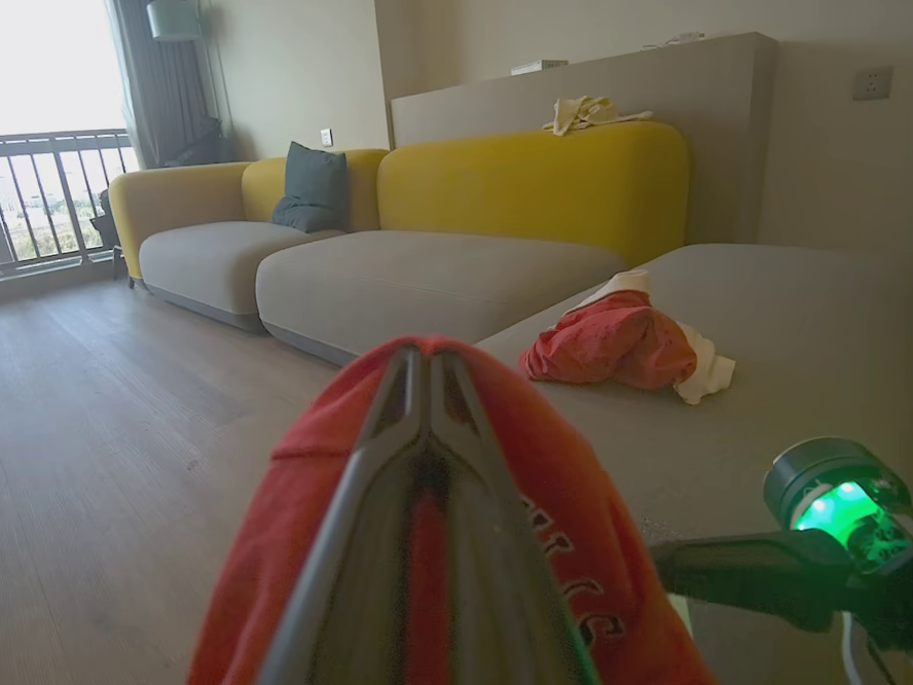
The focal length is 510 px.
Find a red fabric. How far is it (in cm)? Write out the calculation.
Location: (615, 338)
Edges: (544, 332), (687, 343)
Size in the image = √((687 − 544)² + (343 − 332)²) = 143 px
Real size ≈ 15.7 cm
Depth = focal length × real size / size in the image = 510 × 15.7 / 143 = 56.0 cm
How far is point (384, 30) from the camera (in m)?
2.283
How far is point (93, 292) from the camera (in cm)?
284.8
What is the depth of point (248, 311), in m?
1.817
